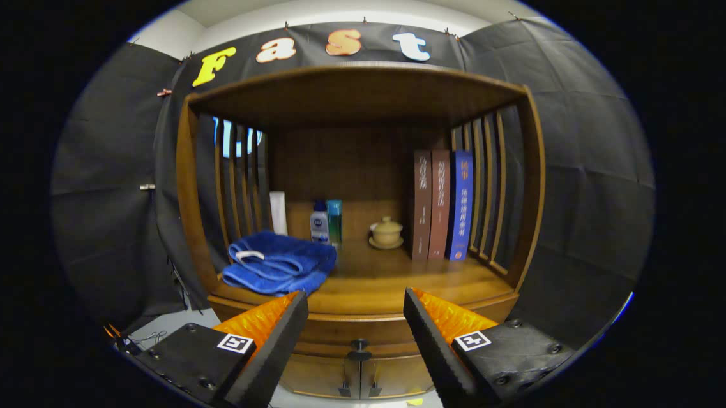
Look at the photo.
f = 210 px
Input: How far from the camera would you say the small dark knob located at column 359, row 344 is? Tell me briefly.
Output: Somewhere near 23.4cm.
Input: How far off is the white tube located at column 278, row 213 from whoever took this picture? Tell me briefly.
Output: About 50.4cm from the camera.
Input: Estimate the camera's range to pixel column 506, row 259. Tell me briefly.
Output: The depth is 78.1cm.
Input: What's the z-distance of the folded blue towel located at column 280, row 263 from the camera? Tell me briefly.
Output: It's roughly 31.8cm from the lens.
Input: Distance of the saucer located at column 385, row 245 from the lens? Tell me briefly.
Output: Roughly 49.6cm from the viewpoint.
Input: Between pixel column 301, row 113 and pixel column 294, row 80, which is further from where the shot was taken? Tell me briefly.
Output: The farther one is pixel column 301, row 113.
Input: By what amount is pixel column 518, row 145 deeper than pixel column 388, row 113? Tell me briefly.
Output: My estimate is 29.6cm.
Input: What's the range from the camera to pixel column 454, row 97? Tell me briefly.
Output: About 28.4cm.
